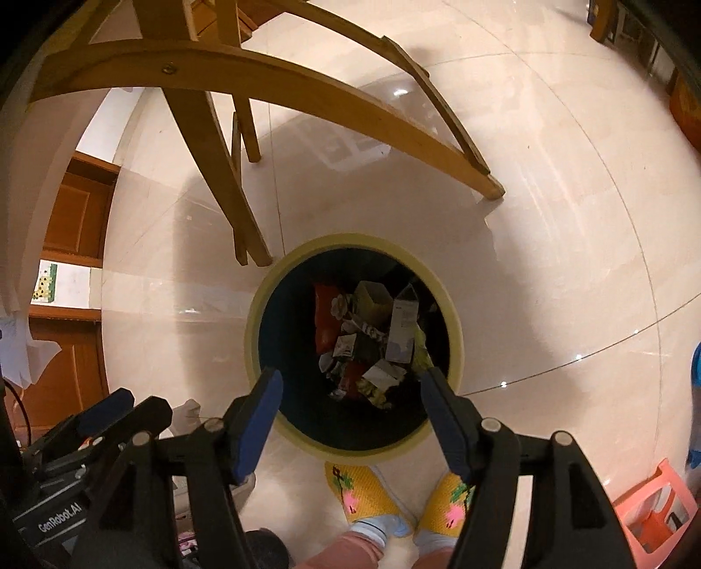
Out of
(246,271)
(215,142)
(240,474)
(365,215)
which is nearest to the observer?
(240,474)

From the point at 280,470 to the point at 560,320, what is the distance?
2.265ft

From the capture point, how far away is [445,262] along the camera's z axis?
1.457 feet

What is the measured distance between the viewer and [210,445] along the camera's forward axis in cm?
6.5

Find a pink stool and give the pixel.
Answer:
(657, 512)

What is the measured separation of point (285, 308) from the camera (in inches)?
12.53

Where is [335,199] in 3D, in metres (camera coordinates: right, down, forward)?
(-0.033, -0.213, 0.533)

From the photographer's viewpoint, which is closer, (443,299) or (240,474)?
(240,474)

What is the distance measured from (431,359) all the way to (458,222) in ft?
0.87

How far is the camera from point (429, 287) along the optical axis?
0.736 ft

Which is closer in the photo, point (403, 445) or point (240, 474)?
point (240, 474)

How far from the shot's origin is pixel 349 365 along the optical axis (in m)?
0.35

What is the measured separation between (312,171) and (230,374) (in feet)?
1.76

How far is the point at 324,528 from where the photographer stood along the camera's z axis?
497 millimetres

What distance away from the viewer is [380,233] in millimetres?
493

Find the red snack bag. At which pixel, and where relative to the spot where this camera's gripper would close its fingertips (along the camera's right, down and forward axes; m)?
[323, 320], offset (-0.038, -0.011, 0.227)

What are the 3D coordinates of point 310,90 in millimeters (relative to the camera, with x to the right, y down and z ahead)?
(-31, -159, 154)

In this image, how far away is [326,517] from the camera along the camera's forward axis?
1.632 feet

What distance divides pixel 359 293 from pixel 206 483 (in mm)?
360
